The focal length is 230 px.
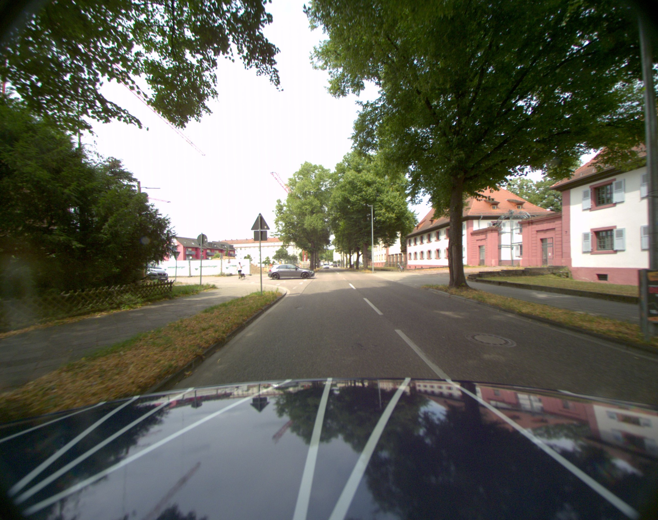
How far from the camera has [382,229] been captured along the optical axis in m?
33.2

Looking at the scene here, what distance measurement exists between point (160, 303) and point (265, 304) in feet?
13.3

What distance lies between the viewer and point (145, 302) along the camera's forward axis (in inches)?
325

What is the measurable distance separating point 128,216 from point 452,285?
1283cm

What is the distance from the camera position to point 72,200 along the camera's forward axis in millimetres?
6937

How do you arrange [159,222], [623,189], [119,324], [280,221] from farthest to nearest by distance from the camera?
[280,221], [623,189], [159,222], [119,324]

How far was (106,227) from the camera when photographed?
6.95 m

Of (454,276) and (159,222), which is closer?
(159,222)

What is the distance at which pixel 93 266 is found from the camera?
7.25 meters

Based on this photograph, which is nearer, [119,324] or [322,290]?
[119,324]

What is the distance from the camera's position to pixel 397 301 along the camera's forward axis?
8.36 metres

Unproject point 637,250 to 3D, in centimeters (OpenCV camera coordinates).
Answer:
(1798, -69, 1353)

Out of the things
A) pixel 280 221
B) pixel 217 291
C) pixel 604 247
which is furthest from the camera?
pixel 280 221

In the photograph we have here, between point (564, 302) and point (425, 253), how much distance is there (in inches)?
1451

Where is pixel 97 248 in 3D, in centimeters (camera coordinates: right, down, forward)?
(-723, -42, 718)

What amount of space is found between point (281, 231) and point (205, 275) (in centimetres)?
1538

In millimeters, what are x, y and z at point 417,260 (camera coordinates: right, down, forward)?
(17653, -409, 46880)

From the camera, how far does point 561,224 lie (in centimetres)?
1820

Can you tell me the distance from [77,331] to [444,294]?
11.5 m

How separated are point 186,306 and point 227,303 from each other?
140 centimetres

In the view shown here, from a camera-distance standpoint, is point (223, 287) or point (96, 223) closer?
point (96, 223)

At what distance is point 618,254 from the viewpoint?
14399 millimetres

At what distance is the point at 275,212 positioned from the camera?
38.0 meters
